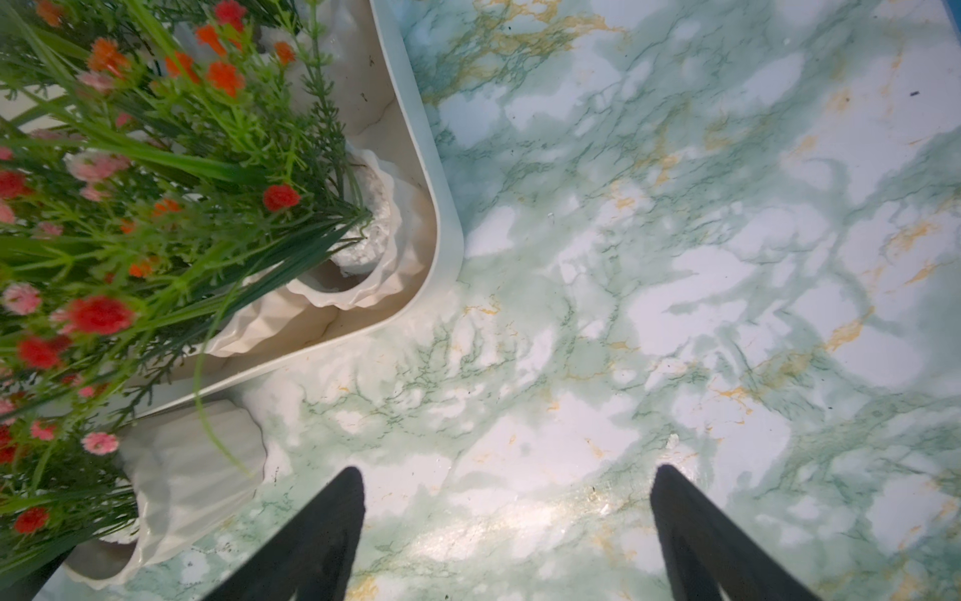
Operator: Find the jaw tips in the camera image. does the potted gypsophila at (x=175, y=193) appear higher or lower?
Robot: higher
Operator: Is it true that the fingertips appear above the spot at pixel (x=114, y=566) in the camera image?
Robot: yes
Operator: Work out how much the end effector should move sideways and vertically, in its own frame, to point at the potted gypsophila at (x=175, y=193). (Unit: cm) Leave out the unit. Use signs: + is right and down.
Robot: (-11.0, -6.6)
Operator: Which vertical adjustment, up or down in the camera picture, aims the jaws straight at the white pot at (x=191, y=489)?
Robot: down
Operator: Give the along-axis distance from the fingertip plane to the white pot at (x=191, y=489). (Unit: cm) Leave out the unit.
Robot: 8.0
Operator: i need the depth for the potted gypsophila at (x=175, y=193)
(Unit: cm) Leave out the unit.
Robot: 11.2
